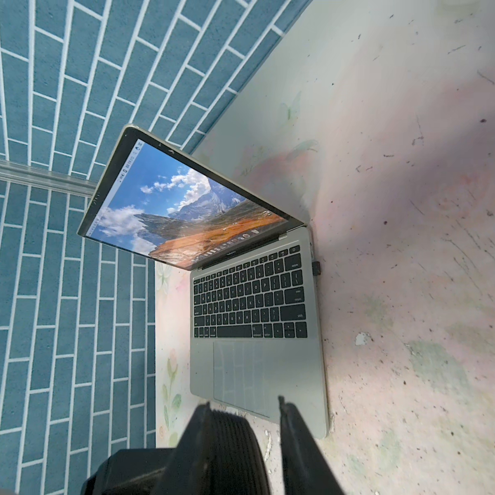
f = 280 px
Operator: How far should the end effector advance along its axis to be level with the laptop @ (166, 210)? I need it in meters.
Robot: 0.255 meters
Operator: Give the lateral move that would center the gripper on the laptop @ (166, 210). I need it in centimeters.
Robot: Left 9.0 centimeters
